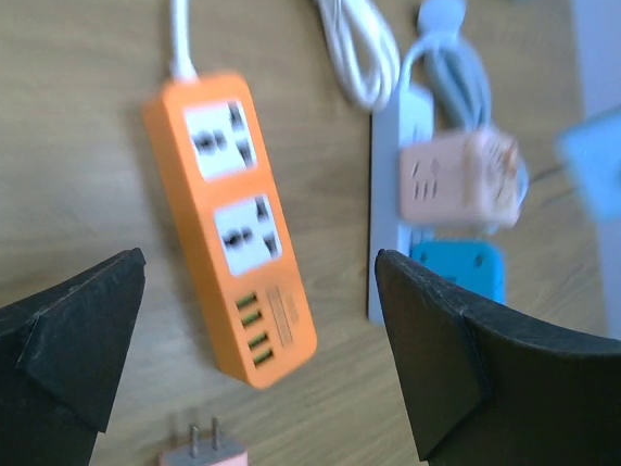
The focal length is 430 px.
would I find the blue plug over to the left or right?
right
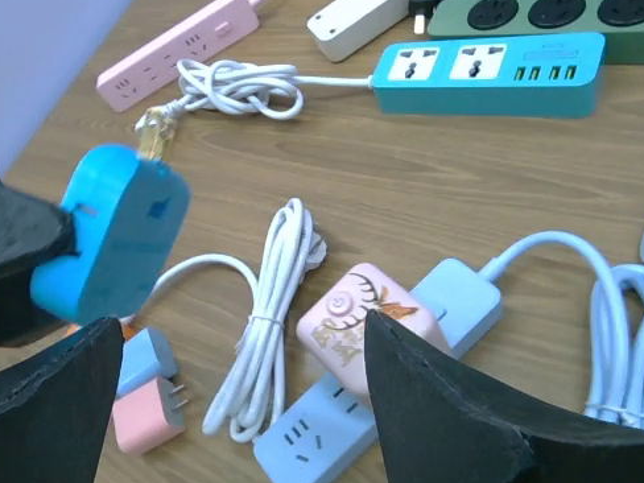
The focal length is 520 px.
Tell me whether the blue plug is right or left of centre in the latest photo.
left
